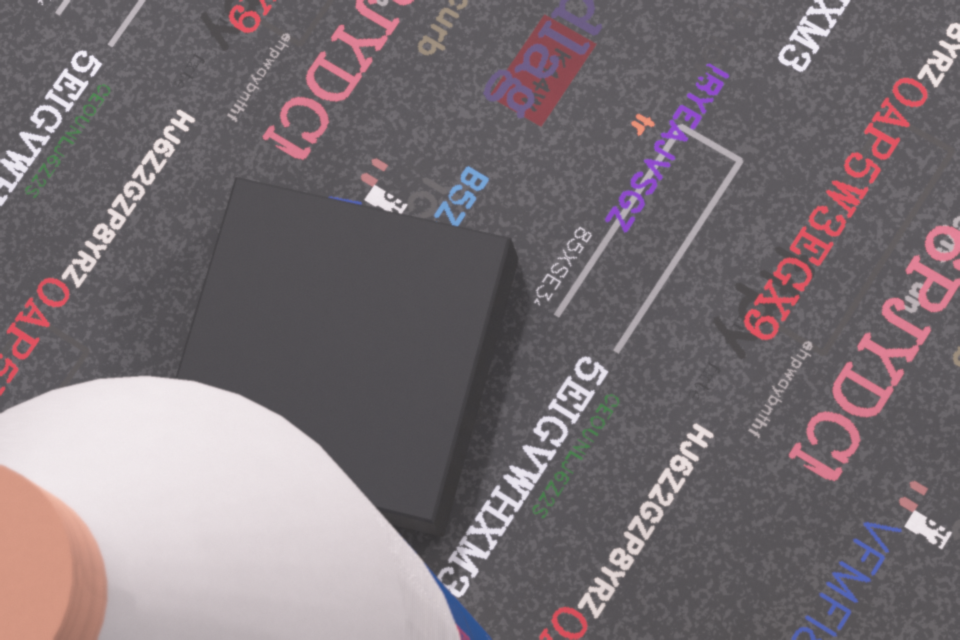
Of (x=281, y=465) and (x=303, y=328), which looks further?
(x=303, y=328)

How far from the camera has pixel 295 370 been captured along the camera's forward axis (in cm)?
59.2

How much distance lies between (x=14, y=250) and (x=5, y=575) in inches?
13.99

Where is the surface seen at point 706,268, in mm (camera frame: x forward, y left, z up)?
(607, -58, 13)

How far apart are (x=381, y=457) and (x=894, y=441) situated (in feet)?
0.419

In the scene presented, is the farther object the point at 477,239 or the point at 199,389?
the point at 477,239

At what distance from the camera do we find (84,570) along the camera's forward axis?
0.952ft

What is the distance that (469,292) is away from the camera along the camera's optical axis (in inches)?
23.29

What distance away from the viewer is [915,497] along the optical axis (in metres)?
0.586

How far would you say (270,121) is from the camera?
63.2 centimetres

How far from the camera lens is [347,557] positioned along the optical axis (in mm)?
352

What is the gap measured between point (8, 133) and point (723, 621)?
0.761 feet

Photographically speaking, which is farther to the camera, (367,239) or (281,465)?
(367,239)

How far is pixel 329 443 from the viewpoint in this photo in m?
0.586

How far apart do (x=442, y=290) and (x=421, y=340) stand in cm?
1.4

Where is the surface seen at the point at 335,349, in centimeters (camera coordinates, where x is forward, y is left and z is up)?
(59.2, 3.6, -0.7)

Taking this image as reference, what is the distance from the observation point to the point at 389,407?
23.08 inches
